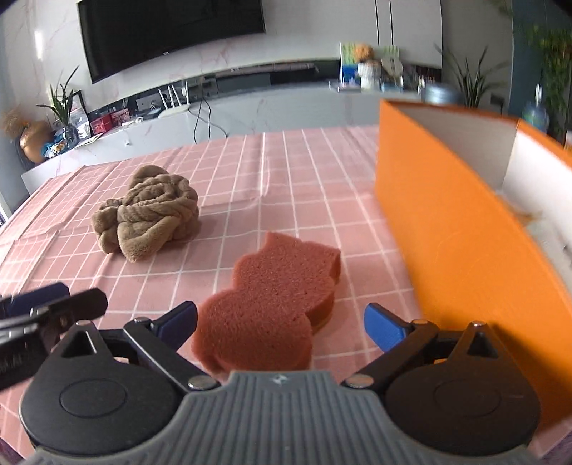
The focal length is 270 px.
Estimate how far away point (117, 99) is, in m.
1.421
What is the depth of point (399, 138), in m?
0.203
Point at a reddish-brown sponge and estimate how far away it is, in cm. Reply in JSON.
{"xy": [259, 325], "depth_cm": 15.3}
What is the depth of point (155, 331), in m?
0.094
